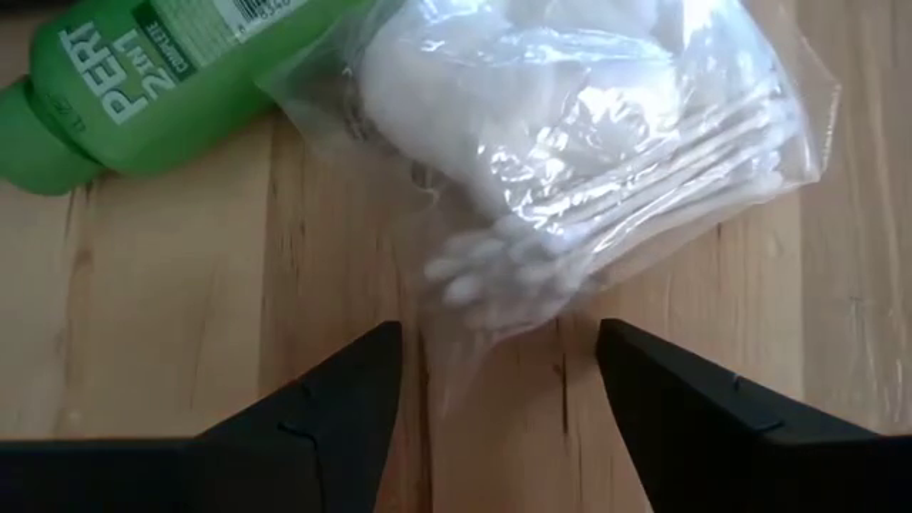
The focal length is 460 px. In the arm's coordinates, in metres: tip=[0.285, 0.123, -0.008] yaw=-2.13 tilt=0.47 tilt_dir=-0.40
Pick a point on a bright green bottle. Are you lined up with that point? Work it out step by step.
Bright green bottle: pixel (144, 71)
Spot straight below the gripper: (509, 334)
Error right in the picture: about -0.072 m
Error up in the picture: about 0.053 m
Picture right, in the arm's axes = (cos(yaw), sin(yaw)) = (cos(-2.13), sin(-2.13)) = (-0.531, -0.848)
Picture up, in the arm's axes = (-sin(yaw), cos(yaw)) = (0.848, -0.531)
Move = error right * picture right + error up * picture up = -0.072 * (-0.531, -0.848) + 0.053 * (0.848, -0.531) = (0.083, 0.033) m
Goal = tip + move = (0.285, 0.123) + (0.083, 0.033) = (0.368, 0.156) m
Length of the move = sqrt(0.083^2 + 0.033^2) = 0.089 m
Lined up (within 0.02 m)? 0.089 >= 0.02, so no
